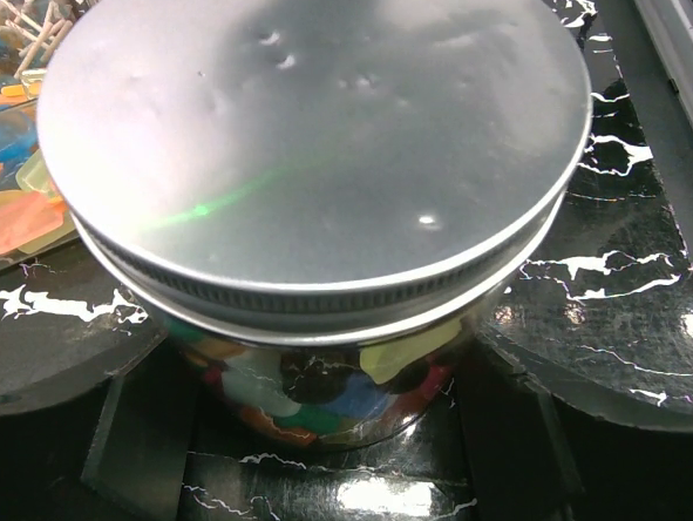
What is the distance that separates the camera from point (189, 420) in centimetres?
12.3

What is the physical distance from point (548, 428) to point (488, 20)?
7.1cm

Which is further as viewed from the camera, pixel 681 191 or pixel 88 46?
pixel 681 191

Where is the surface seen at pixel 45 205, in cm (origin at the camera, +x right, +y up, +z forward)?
(-10.6, 1.9, 15.8)

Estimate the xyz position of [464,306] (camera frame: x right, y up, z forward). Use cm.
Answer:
(1.7, -0.7, 6.5)

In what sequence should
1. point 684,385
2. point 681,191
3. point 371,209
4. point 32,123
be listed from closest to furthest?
point 371,209, point 684,385, point 32,123, point 681,191

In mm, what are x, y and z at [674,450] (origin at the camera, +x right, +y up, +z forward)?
(37, -22, 52)

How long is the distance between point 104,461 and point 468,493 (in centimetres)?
9.7

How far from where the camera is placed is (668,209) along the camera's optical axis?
0.602 ft

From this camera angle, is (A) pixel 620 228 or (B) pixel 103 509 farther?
(A) pixel 620 228

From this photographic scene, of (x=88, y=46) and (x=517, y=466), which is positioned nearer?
(x=88, y=46)

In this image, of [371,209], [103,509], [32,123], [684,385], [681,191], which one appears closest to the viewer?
[371,209]

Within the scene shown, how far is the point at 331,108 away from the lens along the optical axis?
0.065 metres

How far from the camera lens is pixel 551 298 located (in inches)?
6.37

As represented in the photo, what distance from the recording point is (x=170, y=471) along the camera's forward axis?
4.31 inches

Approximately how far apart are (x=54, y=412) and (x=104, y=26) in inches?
2.43

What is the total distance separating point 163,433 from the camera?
0.343 ft

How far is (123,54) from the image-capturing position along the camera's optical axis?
71mm

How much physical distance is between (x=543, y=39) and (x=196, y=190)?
5.9 centimetres

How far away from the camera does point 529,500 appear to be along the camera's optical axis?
89 millimetres

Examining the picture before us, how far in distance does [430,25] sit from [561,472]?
3.06 inches

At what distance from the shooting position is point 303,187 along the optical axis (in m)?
0.058
